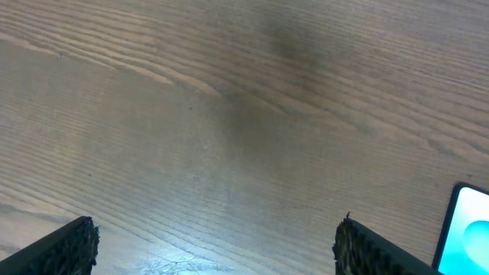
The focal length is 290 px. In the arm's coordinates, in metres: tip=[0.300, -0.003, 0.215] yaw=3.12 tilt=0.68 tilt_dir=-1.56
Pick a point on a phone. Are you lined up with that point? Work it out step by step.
Phone: pixel (465, 250)
Spot straight below the gripper: (221, 208)
Error right in the picture ~ 0.251 m
Error up in the picture ~ -0.039 m
Picture right, in the arm's axes = (cos(yaw), sin(yaw)) = (cos(3.12), sin(3.12)) = (-1.000, 0.022)
Picture up, in the arm's axes = (-sin(yaw), cos(yaw)) = (-0.022, -1.000)
Move = error right * picture right + error up * picture up = 0.251 * (-1.000, 0.022) + (-0.039) * (-0.022, -1.000) = (-0.250, 0.045) m
Goal = tip + move = (0.300, -0.003) + (-0.250, 0.045) = (0.050, 0.042) m
Distance to move = sqrt((-0.250)**2 + 0.045**2) = 0.254 m
Lined up (within 0.02 m)? 0.254 >= 0.02, so no
